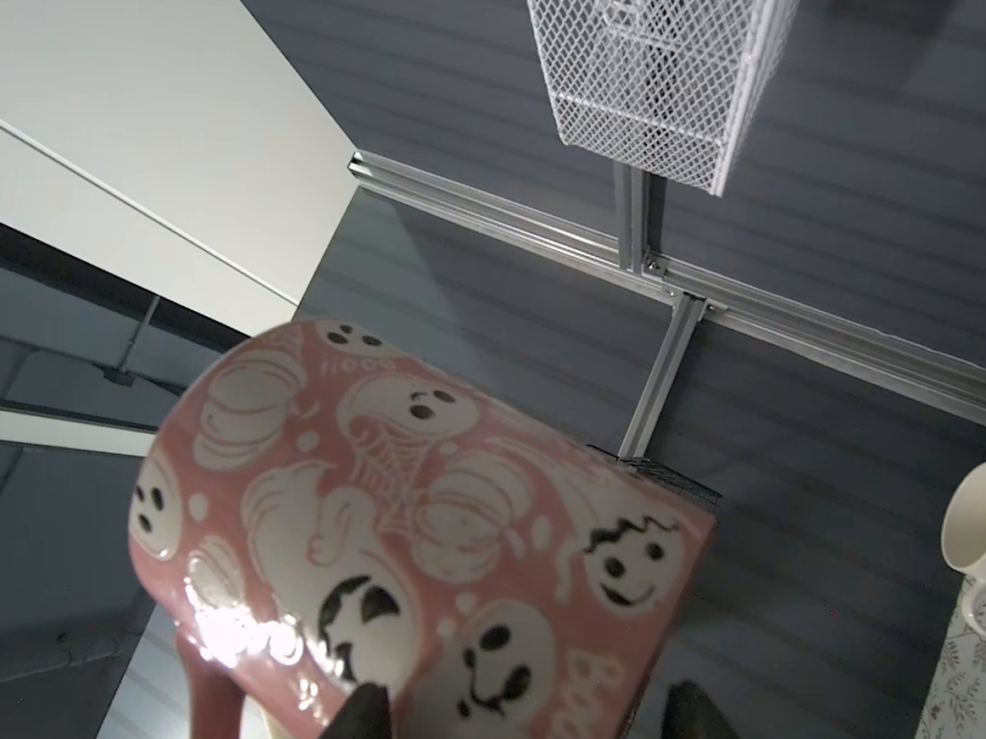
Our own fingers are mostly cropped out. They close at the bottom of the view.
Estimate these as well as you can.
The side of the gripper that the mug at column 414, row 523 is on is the left.
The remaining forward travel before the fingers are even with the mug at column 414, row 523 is 1.0in.
